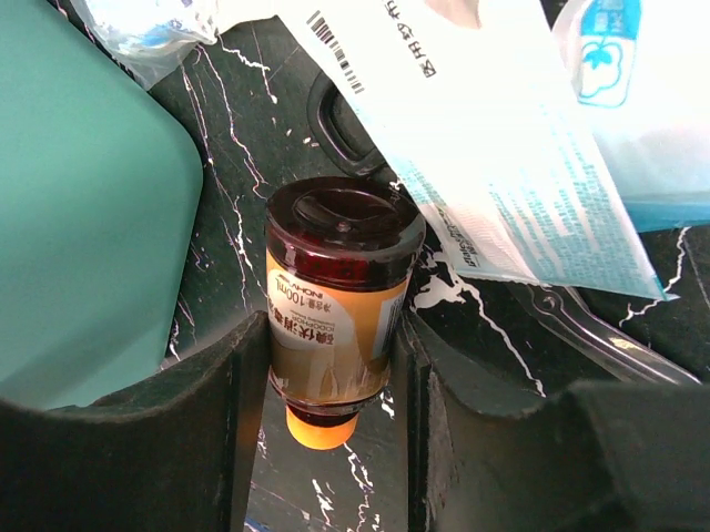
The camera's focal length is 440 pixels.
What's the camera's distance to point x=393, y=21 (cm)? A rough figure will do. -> Approximately 8 cm.
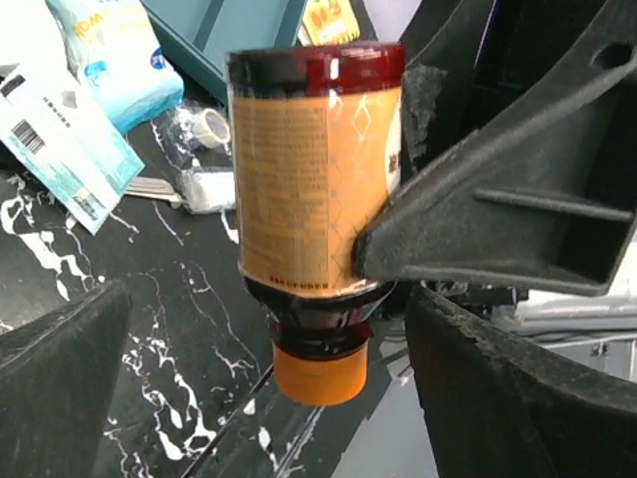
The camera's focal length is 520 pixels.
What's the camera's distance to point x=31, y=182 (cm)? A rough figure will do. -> Approximately 29 cm.
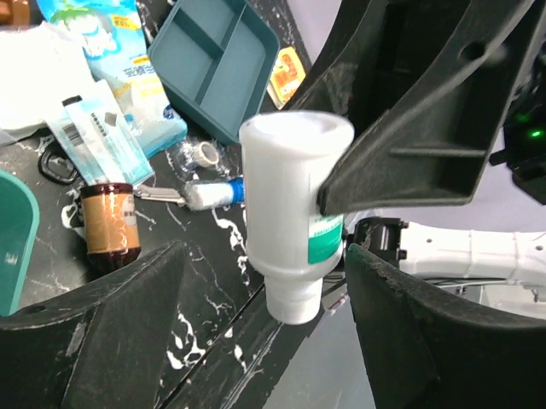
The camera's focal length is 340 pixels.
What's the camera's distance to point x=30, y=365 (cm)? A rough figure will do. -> Approximately 6 cm.
